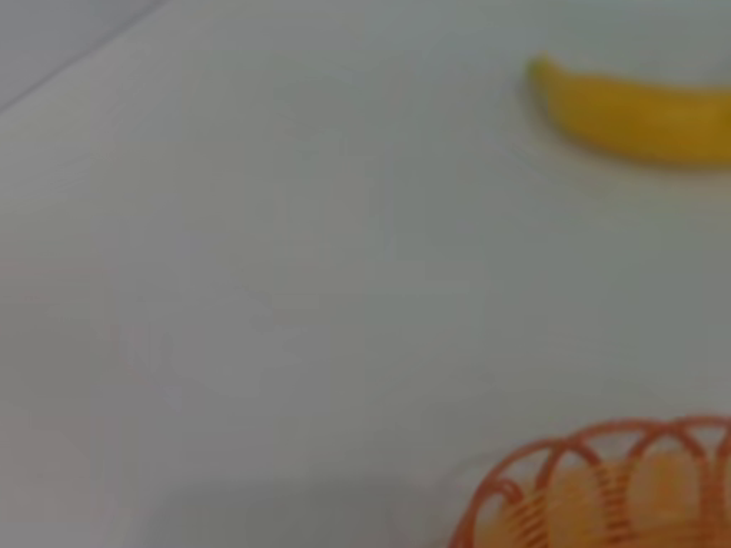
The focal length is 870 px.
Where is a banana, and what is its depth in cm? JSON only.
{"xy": [645, 118], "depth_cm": 42.6}
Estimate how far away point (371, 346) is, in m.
0.357
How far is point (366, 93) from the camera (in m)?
0.486
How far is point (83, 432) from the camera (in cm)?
33.1
